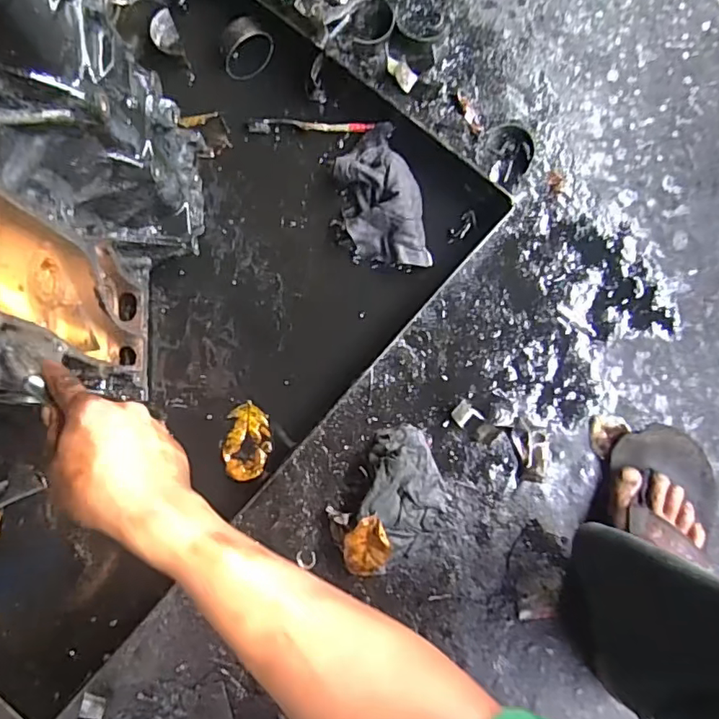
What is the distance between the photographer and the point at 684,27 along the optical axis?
71.5 centimetres

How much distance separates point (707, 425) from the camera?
0.64 meters

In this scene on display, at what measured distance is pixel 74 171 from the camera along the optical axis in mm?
475

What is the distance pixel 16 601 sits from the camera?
61.5 cm

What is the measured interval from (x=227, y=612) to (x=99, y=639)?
42.7cm

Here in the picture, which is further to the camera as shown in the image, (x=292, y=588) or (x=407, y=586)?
(x=407, y=586)

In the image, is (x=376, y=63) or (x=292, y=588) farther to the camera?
(x=376, y=63)

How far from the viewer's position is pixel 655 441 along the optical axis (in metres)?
0.59

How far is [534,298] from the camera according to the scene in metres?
0.66

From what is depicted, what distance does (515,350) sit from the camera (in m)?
0.65

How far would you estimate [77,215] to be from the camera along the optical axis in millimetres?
507

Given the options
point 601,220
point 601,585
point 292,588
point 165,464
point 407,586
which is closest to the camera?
point 292,588

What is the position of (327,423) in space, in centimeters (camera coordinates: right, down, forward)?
(-3.9, 7.8, 63.8)

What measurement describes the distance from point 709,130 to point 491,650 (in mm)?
694

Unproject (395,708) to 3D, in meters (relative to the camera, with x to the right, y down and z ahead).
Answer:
(0.018, 0.177, 0.264)

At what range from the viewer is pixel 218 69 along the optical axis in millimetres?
703

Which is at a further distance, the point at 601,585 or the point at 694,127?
the point at 694,127

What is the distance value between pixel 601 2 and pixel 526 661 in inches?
32.65

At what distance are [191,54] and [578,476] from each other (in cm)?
71.2

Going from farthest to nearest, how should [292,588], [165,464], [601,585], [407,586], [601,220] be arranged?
[601,220] > [407,586] > [601,585] > [165,464] > [292,588]

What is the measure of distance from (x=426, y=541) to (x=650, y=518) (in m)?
0.24

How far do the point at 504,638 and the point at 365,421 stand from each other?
296 mm

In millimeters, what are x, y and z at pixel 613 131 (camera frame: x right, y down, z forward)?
(321, -287, 693)
